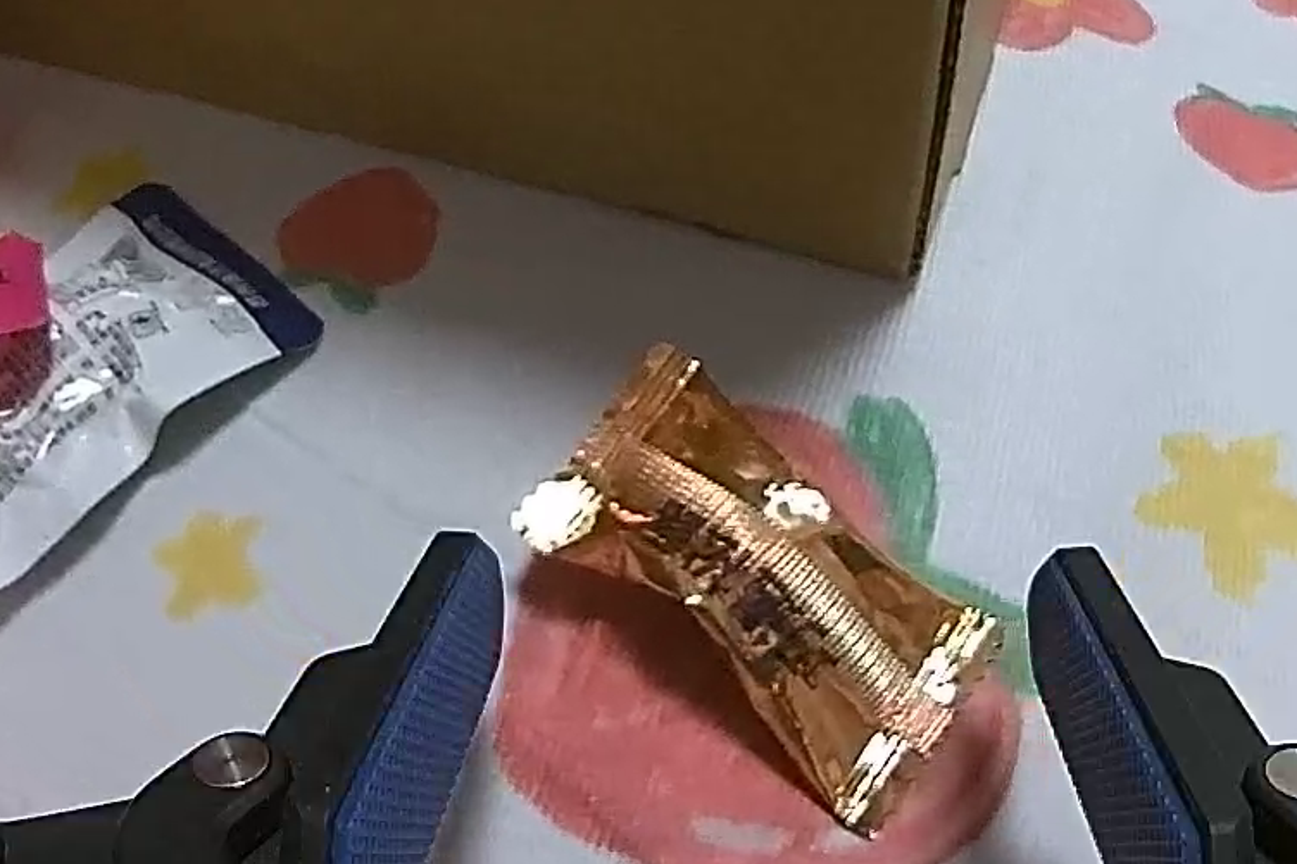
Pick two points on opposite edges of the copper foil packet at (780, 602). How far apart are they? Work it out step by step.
True size: about 6.6 cm
Opposite edges: (587, 436), (940, 740)
Size in the image = sqrt((940 - 587)^2 + (740 - 436)^2) = 466 px
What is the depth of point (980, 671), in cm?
14.2
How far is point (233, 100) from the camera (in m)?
0.219
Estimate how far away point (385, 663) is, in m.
0.090
